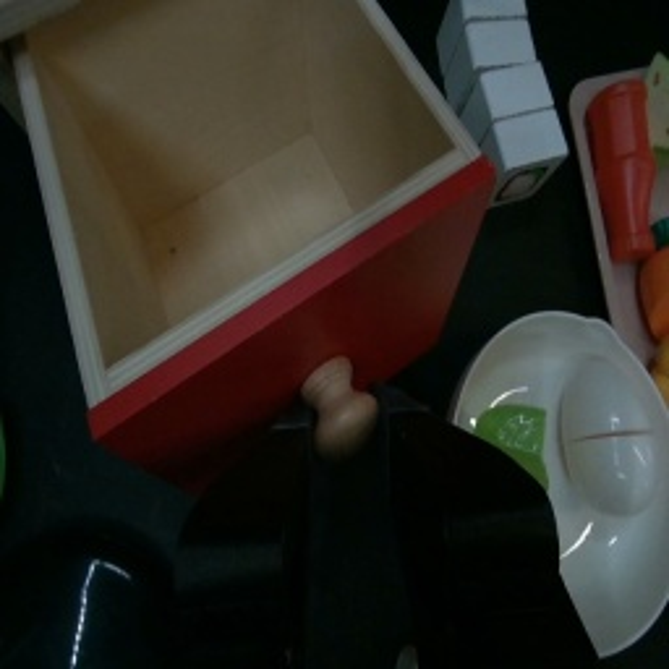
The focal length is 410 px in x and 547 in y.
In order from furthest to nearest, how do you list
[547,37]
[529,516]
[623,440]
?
[547,37] → [623,440] → [529,516]

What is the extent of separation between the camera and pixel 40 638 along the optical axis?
0.172 meters

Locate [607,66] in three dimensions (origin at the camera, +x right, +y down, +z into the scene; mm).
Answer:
(175, -131, 261)

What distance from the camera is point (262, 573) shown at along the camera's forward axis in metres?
0.070

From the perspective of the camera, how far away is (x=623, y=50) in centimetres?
26.4

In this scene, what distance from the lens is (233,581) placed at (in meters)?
0.070

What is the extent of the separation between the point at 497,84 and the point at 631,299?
121 millimetres

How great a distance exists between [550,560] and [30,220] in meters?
0.252

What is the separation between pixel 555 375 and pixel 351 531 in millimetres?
125

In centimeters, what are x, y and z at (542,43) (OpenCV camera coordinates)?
(13.3, -14.2, 26.0)

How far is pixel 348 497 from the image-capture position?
20.2cm

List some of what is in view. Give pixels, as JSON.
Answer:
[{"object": "white bowl", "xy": [589, 458]}, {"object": "small wooden knob", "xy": [335, 398]}]

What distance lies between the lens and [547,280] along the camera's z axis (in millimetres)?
234

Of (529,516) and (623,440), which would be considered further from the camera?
(623,440)

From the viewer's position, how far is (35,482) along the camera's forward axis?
7.50 inches

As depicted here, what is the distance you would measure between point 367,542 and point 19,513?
0.534 feet

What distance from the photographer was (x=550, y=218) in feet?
0.788
